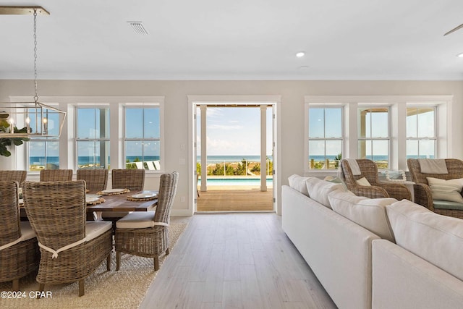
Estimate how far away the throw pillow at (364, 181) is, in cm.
420.3
